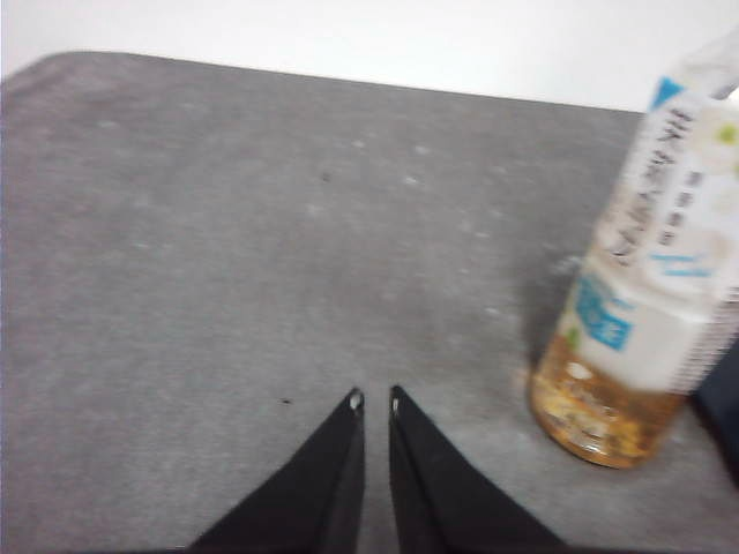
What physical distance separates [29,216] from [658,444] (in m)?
0.416

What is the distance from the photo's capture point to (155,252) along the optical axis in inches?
13.71

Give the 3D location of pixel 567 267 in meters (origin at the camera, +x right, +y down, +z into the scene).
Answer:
(0.141, -0.008, 0.393)

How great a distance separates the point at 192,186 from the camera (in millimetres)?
421

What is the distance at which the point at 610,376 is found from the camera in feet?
0.758

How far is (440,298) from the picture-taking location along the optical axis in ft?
1.135

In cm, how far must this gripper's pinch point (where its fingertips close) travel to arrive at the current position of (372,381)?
16.1

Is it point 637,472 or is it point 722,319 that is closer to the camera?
point 722,319

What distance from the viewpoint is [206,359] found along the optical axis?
11.02 inches

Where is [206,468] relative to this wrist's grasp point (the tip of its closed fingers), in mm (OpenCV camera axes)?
(-77, 54, 108)

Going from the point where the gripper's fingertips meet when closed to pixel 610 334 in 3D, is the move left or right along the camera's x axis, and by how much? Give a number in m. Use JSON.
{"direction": "right", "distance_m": 0.097}

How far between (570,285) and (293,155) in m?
0.272

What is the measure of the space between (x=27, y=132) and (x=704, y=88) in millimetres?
509

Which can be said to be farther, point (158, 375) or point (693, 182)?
point (158, 375)

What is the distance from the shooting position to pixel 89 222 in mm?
366

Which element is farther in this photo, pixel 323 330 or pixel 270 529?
pixel 323 330

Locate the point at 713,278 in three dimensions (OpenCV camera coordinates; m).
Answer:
(0.127, 0.000, 0.201)

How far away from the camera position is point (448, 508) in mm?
74

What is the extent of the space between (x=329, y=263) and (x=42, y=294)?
0.171 m

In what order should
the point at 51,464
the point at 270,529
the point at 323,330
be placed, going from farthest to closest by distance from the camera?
the point at 323,330 → the point at 51,464 → the point at 270,529

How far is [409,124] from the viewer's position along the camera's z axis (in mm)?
587

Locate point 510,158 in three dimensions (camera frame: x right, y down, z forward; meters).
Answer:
(0.137, -0.124, 0.542)

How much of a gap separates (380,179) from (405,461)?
15.72 inches

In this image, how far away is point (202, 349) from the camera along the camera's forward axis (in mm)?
286

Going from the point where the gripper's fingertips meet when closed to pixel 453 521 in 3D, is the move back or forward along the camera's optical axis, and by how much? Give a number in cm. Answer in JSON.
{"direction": "back", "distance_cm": 5.2}

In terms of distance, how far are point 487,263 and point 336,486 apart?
31.9 cm

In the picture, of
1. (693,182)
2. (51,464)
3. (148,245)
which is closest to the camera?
(693,182)
